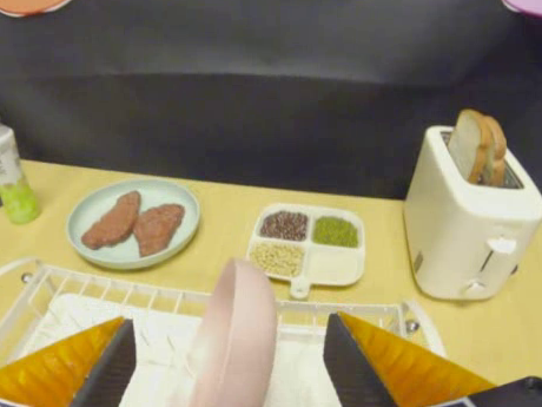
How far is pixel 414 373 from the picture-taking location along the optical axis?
100 millimetres

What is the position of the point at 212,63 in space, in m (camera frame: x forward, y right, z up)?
(0.588, -0.094, 0.267)

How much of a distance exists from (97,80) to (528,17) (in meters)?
0.808

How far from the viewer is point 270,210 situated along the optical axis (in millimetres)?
588

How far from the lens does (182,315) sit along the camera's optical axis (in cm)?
39.3

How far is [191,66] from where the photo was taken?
59.5 centimetres

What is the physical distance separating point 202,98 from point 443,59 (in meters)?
0.427

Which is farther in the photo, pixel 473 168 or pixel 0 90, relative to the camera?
pixel 0 90

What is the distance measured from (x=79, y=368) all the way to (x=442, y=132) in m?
0.541

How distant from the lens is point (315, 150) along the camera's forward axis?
0.677m

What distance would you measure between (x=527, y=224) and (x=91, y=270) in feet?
1.762

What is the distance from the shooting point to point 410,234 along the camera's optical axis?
1.721 ft

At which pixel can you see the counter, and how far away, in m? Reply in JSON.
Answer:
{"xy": [530, 332], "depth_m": 0.374}

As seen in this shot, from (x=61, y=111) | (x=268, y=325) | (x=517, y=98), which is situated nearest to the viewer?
(x=268, y=325)

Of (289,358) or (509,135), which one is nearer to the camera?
(289,358)

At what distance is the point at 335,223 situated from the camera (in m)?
0.562

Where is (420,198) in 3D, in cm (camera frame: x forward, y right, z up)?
(50.4, 20.9, 0.5)

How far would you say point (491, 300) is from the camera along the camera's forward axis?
1.407 feet
